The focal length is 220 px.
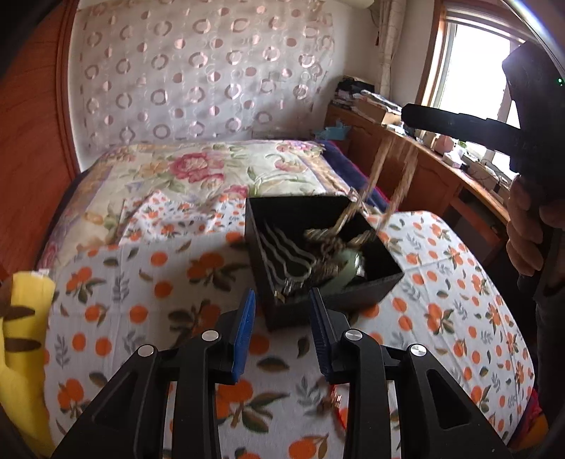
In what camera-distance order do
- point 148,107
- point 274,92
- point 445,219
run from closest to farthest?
point 445,219 < point 148,107 < point 274,92

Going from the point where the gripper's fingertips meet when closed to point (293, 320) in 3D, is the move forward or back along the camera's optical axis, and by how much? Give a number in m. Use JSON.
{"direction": "forward", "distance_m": 0.042}

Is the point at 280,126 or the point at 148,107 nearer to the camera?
the point at 148,107

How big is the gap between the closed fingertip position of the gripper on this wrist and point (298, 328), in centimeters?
7.6

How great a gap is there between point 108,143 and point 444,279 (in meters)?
2.279

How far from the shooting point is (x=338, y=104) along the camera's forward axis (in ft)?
5.909

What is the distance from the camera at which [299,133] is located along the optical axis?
198.5cm

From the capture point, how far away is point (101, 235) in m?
0.495

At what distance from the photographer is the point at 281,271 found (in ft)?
0.741

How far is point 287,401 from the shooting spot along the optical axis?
139 mm

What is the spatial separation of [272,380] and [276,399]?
17 millimetres

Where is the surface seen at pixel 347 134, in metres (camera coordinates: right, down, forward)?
(0.581, -0.941, 1.703)

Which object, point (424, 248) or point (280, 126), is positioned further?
point (280, 126)

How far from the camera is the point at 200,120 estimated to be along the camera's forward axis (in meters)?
1.599

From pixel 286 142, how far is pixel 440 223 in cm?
110.1

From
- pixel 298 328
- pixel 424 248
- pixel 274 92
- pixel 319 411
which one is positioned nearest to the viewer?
pixel 319 411

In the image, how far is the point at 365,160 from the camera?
5.348ft

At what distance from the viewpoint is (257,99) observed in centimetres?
163.8

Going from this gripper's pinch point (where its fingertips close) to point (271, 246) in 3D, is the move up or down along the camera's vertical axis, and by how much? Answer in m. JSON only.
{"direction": "up", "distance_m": 0.028}

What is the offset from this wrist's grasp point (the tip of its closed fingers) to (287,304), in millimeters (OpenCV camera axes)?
(4, 9, 15)

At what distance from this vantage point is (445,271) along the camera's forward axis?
0.896 ft

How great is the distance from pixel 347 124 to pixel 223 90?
3.737 ft

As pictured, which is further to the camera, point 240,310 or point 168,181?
point 168,181

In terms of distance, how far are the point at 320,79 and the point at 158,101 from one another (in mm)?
1480

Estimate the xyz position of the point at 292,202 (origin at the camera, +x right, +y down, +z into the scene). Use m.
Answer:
(0.012, -0.043, 0.241)

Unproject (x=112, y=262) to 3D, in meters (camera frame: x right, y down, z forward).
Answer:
(-0.202, 0.026, 0.199)

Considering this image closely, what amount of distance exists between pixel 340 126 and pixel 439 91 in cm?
105.3
